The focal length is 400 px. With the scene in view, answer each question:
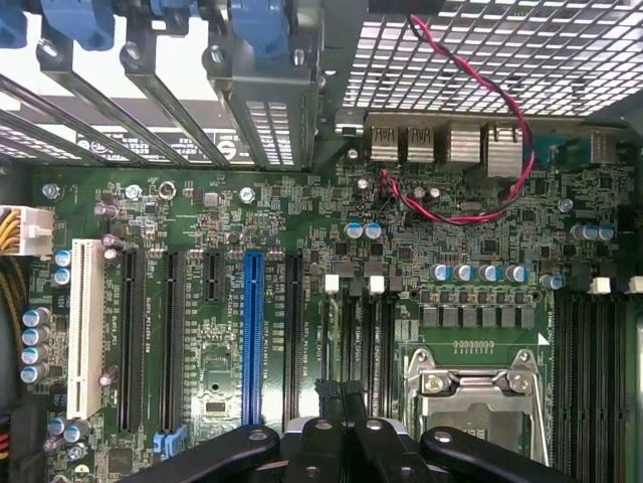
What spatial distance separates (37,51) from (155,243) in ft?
0.391

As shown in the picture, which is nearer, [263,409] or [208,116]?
[208,116]

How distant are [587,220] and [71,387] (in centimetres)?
28.0

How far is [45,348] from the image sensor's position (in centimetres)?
19.9

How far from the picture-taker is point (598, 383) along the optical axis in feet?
0.686

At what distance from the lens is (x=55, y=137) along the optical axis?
15.7 cm

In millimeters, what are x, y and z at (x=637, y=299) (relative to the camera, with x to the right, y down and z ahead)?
(165, 28, 204)

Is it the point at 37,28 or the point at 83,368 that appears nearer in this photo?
the point at 37,28

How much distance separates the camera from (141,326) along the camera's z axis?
0.662 feet

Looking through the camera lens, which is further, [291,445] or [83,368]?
[83,368]

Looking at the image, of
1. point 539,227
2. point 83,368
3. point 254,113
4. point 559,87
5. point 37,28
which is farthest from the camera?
point 539,227

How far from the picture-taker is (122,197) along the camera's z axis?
20.5 centimetres

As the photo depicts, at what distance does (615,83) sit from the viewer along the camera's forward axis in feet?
0.467

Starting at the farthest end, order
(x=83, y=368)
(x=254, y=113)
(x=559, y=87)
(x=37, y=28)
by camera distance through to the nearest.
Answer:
(x=83, y=368), (x=559, y=87), (x=254, y=113), (x=37, y=28)

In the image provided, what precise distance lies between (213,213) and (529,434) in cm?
20.4

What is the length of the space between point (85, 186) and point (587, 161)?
255 millimetres

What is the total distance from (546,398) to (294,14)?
8.73 inches

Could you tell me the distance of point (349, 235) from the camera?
203 millimetres

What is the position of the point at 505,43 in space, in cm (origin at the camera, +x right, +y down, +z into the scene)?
(5.5, -6.0, 11.6)

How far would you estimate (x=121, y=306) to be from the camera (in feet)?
0.656

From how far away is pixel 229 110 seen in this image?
0.120 metres

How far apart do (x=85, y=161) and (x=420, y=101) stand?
0.534 feet

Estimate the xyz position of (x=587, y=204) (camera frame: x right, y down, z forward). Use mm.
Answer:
(147, -23, 216)
